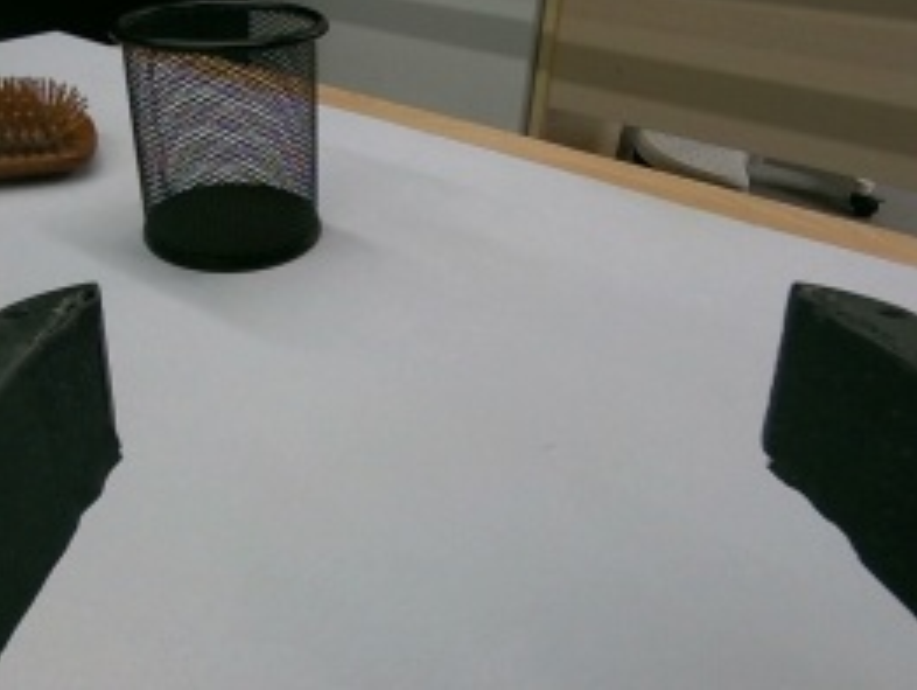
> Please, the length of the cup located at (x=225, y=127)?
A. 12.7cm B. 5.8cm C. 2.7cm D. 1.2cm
A. 12.7cm
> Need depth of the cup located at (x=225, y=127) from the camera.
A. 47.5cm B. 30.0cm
B. 30.0cm
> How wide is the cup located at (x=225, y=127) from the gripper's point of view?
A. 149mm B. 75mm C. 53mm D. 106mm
B. 75mm
